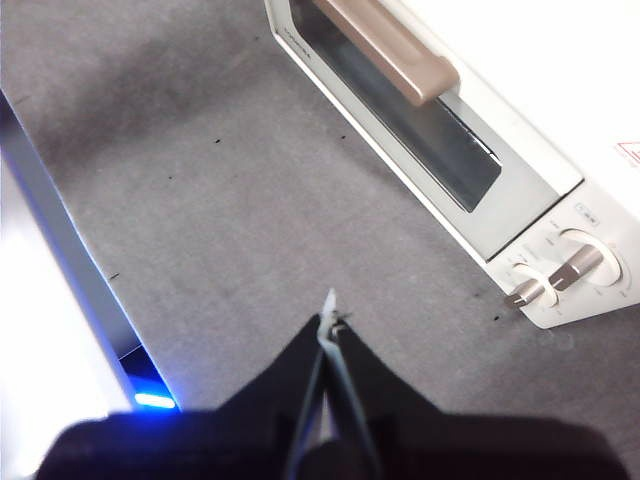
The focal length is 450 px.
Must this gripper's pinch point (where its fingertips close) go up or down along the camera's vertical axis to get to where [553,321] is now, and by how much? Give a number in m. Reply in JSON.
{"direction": "down", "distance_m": 0.034}

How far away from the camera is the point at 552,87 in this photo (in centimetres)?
21.0

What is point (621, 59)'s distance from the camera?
214mm

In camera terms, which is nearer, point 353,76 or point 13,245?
point 353,76

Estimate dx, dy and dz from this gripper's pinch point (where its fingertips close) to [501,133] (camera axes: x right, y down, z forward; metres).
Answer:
(0.088, -0.079, 0.096)

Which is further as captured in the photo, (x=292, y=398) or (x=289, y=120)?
(x=289, y=120)

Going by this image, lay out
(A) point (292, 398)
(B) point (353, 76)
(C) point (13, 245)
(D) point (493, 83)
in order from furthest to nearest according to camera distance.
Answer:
(C) point (13, 245) → (B) point (353, 76) → (D) point (493, 83) → (A) point (292, 398)

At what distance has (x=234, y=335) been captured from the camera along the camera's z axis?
38.3cm

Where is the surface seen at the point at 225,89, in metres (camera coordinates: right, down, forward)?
(-0.103, -0.150, 0.455)

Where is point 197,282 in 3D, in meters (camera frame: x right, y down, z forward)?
(-0.115, 0.039, 0.397)

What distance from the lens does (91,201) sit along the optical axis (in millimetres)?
423

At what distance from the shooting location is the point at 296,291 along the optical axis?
393 mm

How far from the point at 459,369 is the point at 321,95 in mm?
286

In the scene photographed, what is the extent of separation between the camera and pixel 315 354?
0.342 feet

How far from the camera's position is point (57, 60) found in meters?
0.470

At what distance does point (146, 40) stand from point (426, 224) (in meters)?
0.347

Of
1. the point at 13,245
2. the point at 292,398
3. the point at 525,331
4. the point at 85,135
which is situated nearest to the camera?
the point at 292,398

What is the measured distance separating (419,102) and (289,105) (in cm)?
24.7

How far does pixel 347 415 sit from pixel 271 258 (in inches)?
12.40

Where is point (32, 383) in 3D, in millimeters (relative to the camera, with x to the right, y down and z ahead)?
(-247, 121, 378)

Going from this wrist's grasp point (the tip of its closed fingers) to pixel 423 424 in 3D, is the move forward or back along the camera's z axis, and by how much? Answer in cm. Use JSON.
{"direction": "back", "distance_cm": 7.6}

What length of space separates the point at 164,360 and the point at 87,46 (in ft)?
1.112

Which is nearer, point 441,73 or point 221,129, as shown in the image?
point 441,73

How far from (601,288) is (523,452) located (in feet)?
0.762

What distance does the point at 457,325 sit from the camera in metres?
0.381

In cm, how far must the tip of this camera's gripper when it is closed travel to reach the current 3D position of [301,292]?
26.1

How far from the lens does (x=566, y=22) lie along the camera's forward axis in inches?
8.68
